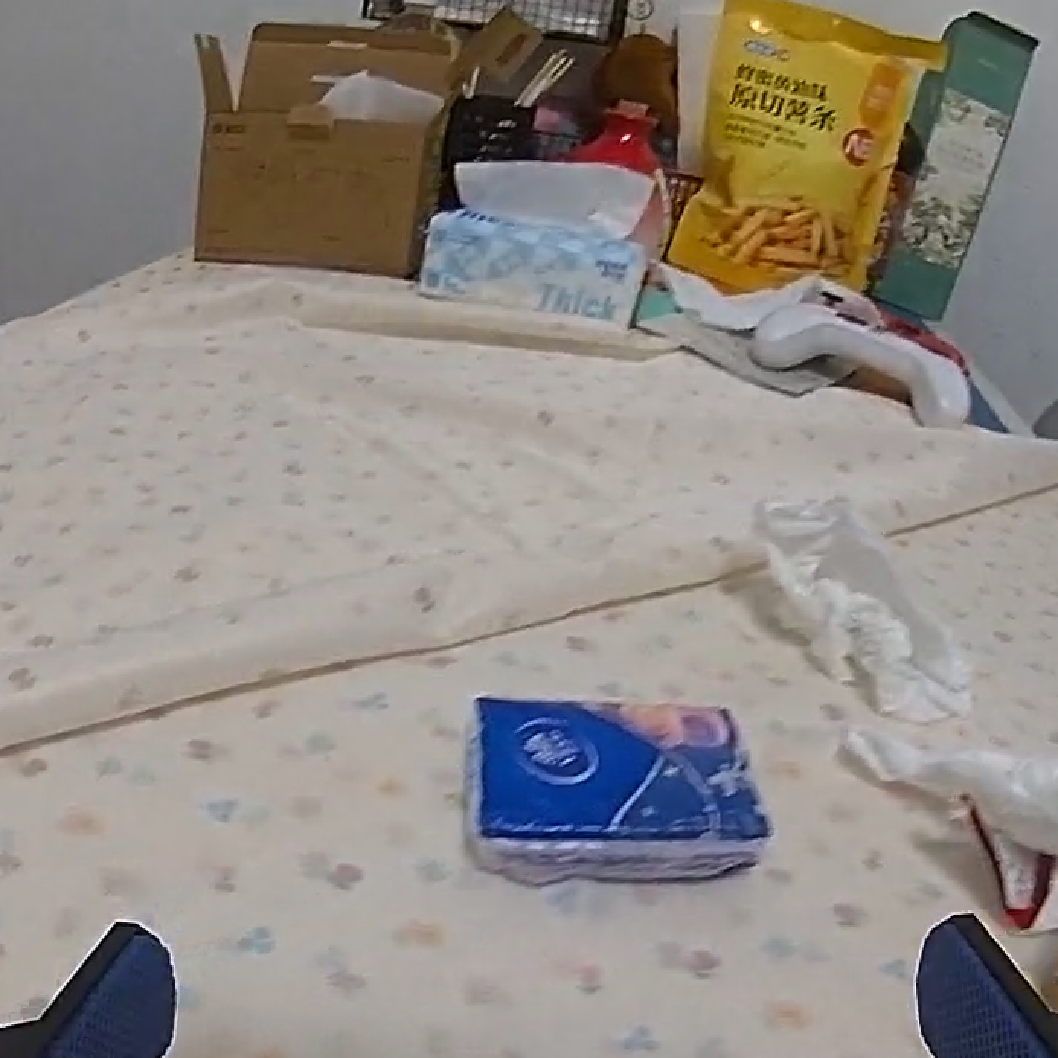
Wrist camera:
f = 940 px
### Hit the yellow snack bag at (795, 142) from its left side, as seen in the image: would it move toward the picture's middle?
No

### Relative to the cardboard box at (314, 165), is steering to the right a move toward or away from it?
Away from

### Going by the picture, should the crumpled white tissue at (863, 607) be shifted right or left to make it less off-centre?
Left

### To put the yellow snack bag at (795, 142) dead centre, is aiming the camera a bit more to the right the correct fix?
Yes

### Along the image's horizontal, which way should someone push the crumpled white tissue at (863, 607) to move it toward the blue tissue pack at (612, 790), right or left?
Left

